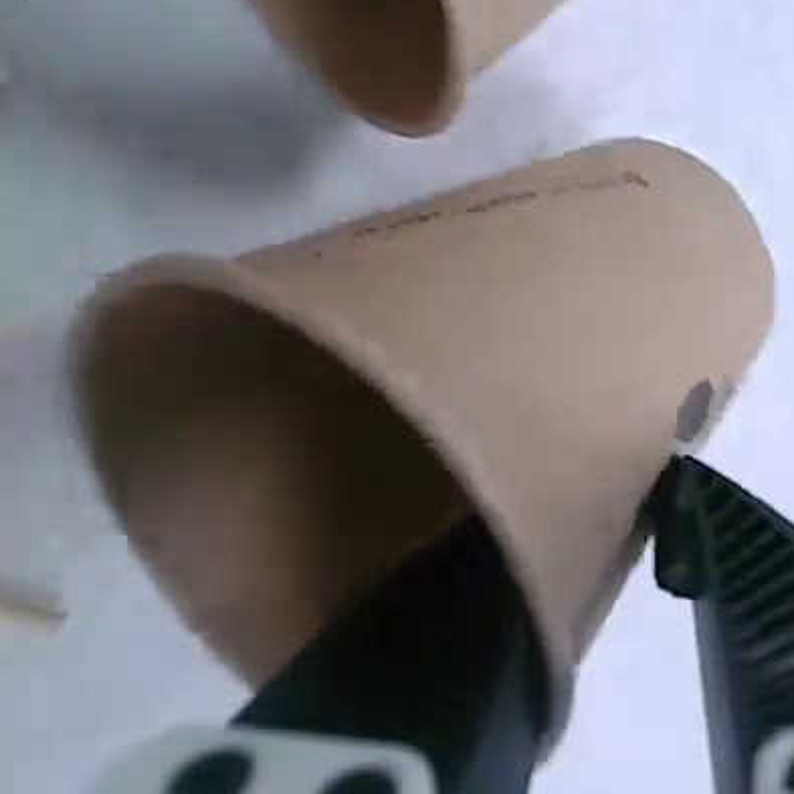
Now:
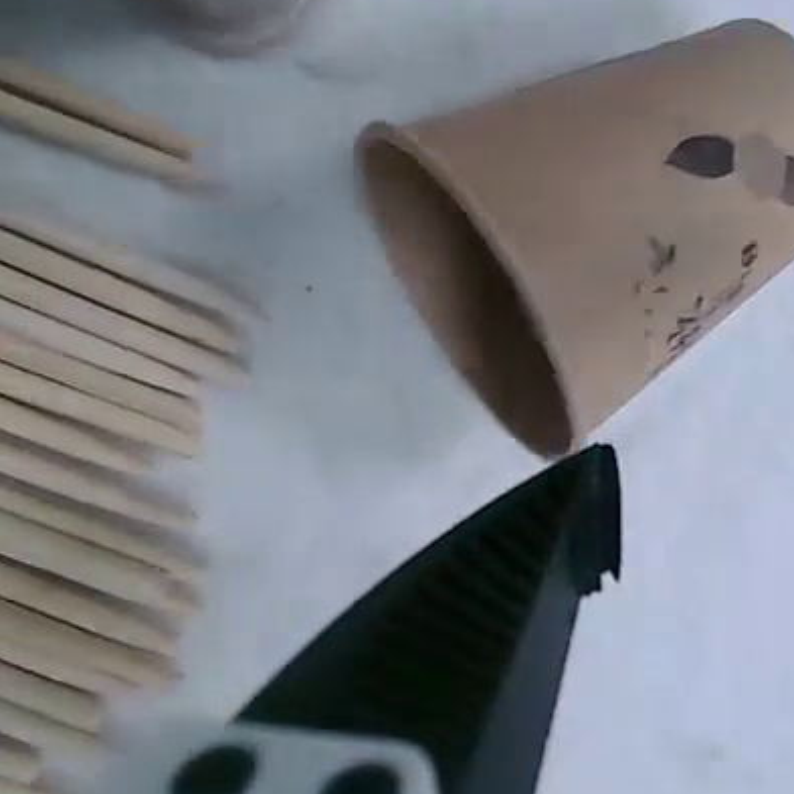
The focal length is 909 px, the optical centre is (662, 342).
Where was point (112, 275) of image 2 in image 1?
out of view
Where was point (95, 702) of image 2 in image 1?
out of view
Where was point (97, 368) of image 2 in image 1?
out of view
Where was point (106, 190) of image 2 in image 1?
out of view
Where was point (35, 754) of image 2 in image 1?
out of view
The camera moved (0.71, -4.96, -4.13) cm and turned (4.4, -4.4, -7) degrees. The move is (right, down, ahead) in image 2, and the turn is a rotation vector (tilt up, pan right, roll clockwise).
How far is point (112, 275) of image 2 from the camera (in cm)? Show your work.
In image 1: out of view, so can't triangulate
Depth ≈ 18.4 cm
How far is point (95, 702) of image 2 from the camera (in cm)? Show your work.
In image 1: out of view, so can't triangulate
Depth ≈ 18.2 cm
